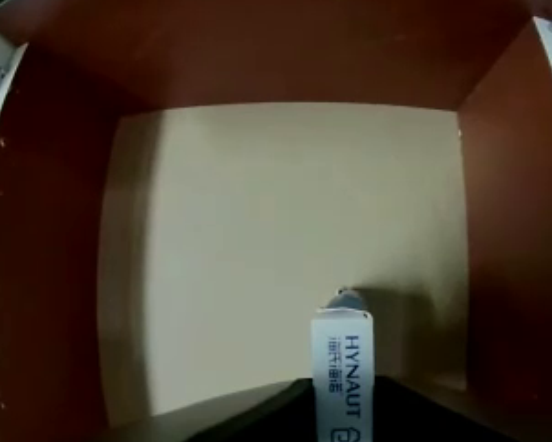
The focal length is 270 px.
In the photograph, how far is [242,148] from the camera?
201 mm

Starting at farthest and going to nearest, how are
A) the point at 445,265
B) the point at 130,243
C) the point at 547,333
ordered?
the point at 130,243
the point at 445,265
the point at 547,333

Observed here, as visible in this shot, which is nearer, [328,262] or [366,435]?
[366,435]

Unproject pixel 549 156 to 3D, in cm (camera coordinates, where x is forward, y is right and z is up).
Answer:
(8.4, 11.6, 3.3)

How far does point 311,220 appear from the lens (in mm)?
183

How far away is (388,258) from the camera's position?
16.9 centimetres

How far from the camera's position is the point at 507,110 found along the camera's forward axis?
4.48 inches

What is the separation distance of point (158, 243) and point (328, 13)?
7.14 inches

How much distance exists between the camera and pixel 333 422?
0.281ft

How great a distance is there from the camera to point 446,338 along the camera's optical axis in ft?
0.497

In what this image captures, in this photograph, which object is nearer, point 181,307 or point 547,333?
point 547,333

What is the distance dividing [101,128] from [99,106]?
0.057 ft

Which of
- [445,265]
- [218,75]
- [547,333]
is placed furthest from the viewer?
[218,75]

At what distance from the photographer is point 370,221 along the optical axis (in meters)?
0.175

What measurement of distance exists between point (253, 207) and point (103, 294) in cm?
14.0

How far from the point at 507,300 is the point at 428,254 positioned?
0.060 meters

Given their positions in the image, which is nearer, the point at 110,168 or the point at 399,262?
the point at 399,262

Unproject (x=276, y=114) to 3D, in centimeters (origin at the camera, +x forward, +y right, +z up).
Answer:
(20.2, -0.1, 7.9)

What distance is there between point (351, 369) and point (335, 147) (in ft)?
0.484

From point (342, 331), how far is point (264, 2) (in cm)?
15.7

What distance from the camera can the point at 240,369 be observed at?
17.5 centimetres

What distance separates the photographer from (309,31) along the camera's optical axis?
0.455ft

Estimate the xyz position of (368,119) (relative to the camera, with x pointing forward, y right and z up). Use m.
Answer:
(0.189, 0.065, 0.075)
